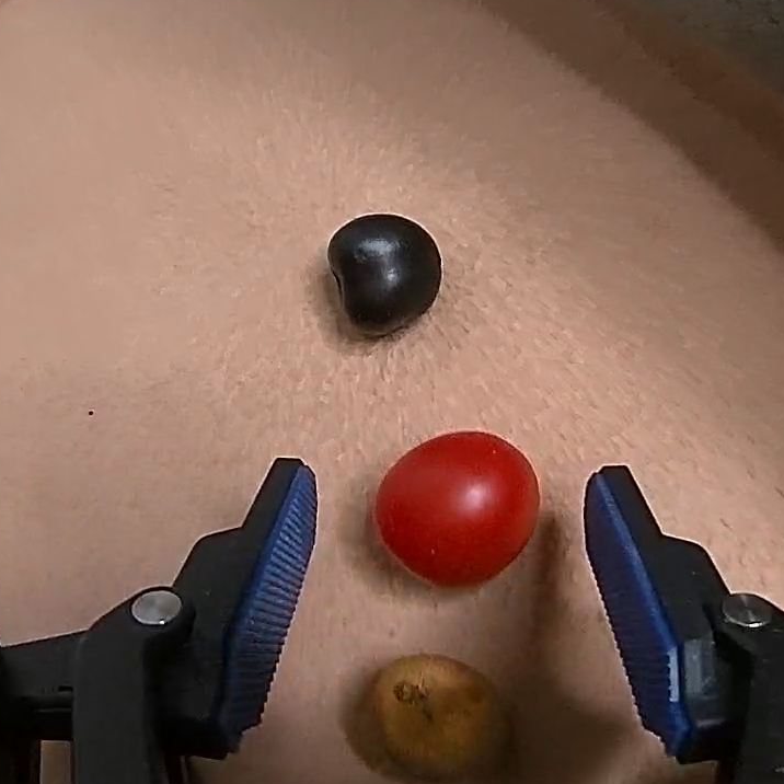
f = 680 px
> To pick up the small red tomato seen at x=458, y=508, how wide is it across?
3.3 centimetres
> Work out how far the brownish-yellow round fruit seen at x=428, y=717 is from the small red tomato seen at x=458, y=508.
4.3 centimetres
